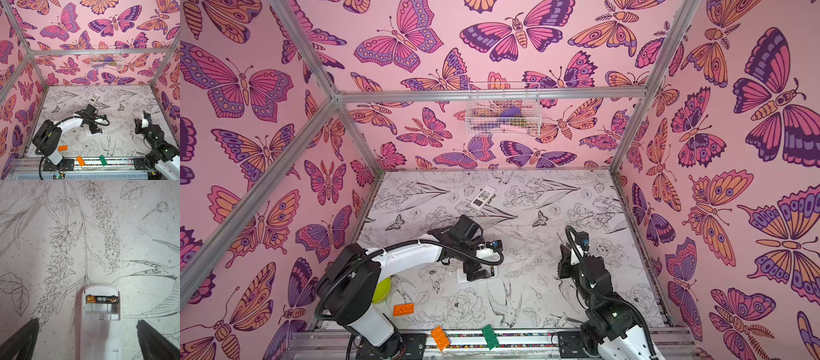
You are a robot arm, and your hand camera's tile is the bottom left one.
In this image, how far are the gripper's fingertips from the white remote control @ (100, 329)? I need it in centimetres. 5.2 cm
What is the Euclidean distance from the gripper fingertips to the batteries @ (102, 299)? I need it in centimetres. 5.3 cm
